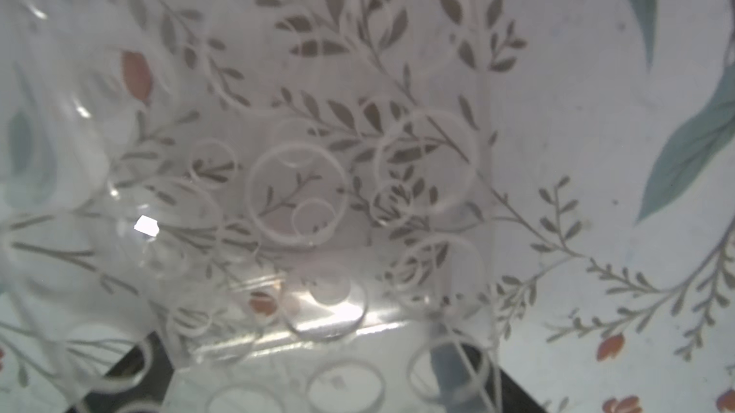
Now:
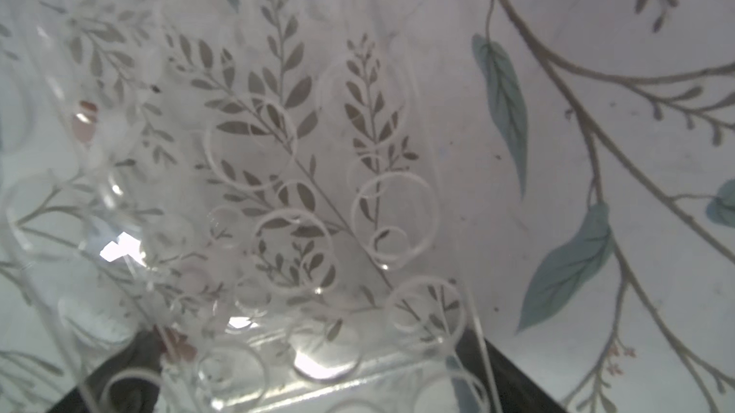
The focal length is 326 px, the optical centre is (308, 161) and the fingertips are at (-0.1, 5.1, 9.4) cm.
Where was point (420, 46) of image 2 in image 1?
out of view
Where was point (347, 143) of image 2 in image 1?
[443, 41]
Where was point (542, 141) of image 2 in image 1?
out of view
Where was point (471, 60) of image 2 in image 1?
out of view
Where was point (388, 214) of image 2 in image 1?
[493, 117]
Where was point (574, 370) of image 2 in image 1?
[696, 251]
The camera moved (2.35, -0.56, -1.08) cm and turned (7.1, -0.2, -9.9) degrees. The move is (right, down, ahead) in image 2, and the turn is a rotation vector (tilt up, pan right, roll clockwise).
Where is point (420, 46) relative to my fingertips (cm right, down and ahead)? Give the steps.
Same point in image 1: out of view, so can't triangulate
Depth ~ 8.0 cm
Right of the camera = (x - centre x) * depth / focal length = (420 - 308) * 8.0 / 326 = 2.7 cm
Down from the camera = (y - centre y) * depth / focal length = (46 - 161) * 8.0 / 326 = -2.8 cm
From the fingertips = (right, down, depth) - fingertips = (2.7, -2.8, 8.0) - (-0.1, 5.1, 9.4) = (2.8, -7.9, -1.4) cm
Between the fingers? no
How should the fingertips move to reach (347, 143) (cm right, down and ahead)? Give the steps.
Same point in image 1: (443, 41)
Lens distortion: small
Without the rotation = (443, 41) rotated by (-7.1, 0.2, 9.9) degrees = (455, 109)
Disparity in x = 455 - 347 = 108 px
Pixels from centre = 455 - 308 = 147 px
Depth = (focal length * move right - pixels from centre * move ahead) / disparity = (326 * 2.35 - 147 * (-1.08)) / 108 = (766.1 - (-158.76)) / 108 = 924.86 / 108 = 8.6 cm
Right of the camera = (x - centre x) * depth / focal length = (347 - 308) * 8.6 / 326 = 1.0 cm
Down from the camera = (y - centre y) * depth / focal length = (143 - 161) * 8.6 / 326 = -0.5 cm
From the fingertips = (right, down, depth) - fingertips = (1.0, -0.5, 8.6) - (-0.1, 5.1, 9.4) = (1.1, -5.6, -0.8) cm
Between the fingers? no
